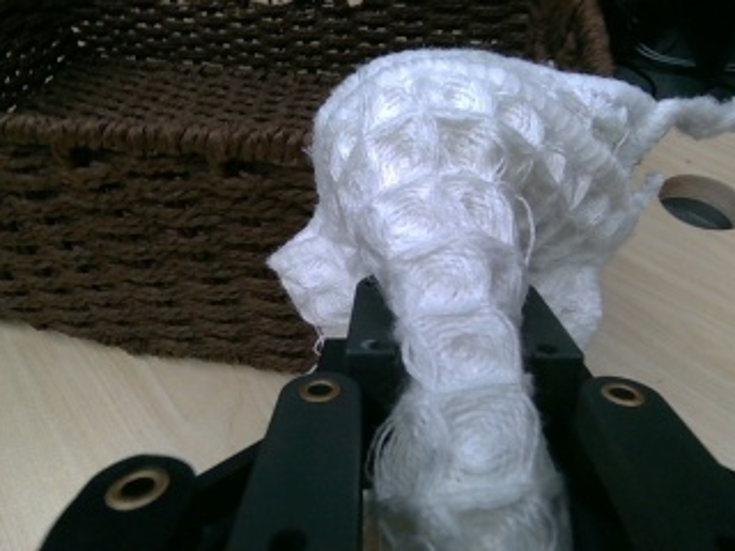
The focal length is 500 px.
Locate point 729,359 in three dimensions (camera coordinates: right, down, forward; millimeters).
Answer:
(164, 38, 217)

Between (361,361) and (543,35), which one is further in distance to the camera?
(543,35)

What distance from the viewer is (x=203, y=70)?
0.411m

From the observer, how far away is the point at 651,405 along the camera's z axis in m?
0.065

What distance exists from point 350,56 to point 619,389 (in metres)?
0.360

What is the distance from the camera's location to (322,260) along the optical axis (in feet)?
0.355

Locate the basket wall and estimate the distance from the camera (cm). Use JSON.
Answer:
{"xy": [79, 230], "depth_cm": 18.2}

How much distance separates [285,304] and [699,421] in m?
0.176

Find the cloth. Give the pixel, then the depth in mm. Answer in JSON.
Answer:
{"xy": [481, 161], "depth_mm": 84}

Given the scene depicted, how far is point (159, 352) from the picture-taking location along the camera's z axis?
0.765 ft

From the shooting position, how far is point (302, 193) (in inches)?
5.78

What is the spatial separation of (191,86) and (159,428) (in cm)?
28.1

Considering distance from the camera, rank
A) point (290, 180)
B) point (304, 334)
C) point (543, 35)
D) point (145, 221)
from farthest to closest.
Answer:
point (543, 35)
point (304, 334)
point (145, 221)
point (290, 180)

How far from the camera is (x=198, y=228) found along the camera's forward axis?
0.560 feet

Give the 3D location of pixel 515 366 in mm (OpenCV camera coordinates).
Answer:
(21, 13, 71)

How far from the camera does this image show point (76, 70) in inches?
16.48

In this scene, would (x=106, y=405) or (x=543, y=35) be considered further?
(x=543, y=35)

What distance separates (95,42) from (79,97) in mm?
64

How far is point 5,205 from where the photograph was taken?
181mm
